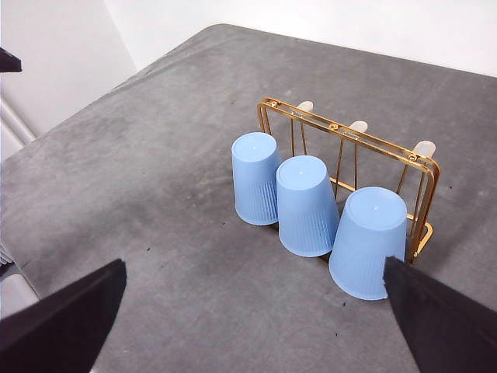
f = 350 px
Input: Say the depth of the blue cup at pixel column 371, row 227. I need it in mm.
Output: 326 millimeters
